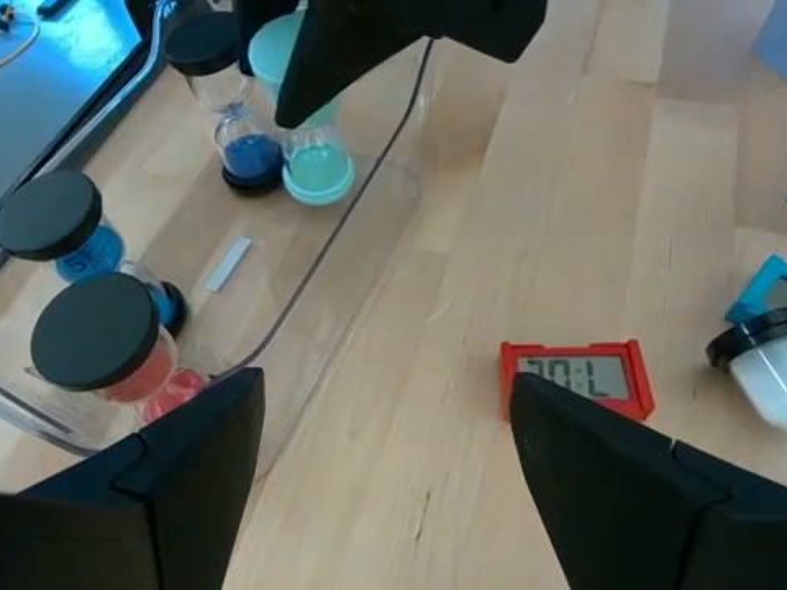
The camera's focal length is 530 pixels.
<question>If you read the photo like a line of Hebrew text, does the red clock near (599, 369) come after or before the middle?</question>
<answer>before</answer>
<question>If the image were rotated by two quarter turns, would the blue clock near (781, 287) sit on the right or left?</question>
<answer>left</answer>
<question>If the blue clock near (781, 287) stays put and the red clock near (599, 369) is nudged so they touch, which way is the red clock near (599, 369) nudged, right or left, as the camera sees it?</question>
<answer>right</answer>
